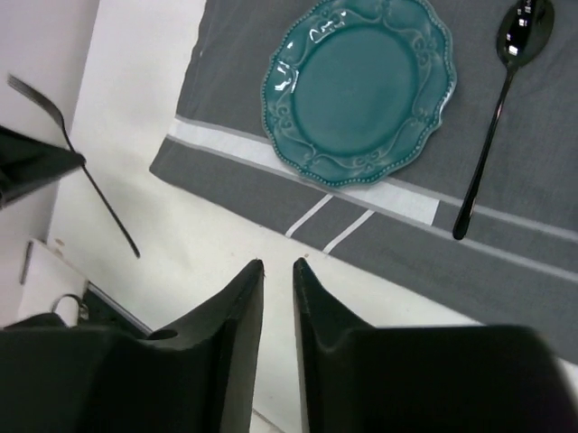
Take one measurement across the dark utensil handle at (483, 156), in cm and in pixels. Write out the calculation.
Physical size ≈ 15.4 cm
Edge pixels: (456, 239), (513, 69)
Size in the image = √((513 - 456)² + (239 - 69)²) = 179 px
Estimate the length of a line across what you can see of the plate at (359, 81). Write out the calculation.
Physical size ≈ 20.2 cm
Edge pixels: (262, 93), (452, 93)
Size in the image = 452 - 262 = 190 px
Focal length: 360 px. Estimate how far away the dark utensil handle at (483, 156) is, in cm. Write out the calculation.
Depth = focal length × physical size / size in the image = 360 × 15.4 / 179 = 31.0 cm
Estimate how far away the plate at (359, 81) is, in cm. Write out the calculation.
Depth = focal length × physical size / size in the image = 360 × 20.2 / 190 = 38.3 cm
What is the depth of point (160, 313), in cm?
52.6
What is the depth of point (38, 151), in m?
0.32
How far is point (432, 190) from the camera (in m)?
0.34
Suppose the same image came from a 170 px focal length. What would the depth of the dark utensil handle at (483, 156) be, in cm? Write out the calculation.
Depth = focal length × physical size / size in the image = 170 × 15.4 / 179 = 14.6 cm
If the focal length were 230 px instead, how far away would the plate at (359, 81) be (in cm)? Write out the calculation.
Depth = focal length × physical size / size in the image = 230 × 20.2 / 190 = 24.5 cm
